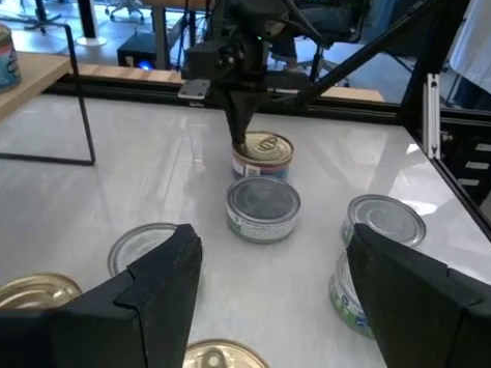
1. Someone sees this photo directly on a screen. Which half, right or left, should they look at to find the gold lid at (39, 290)?
[a] right
[b] left
b
2. To slide the gold lid to the horizontal centre of the photo, which way should it move, left or right?
[a] left
[b] right
b
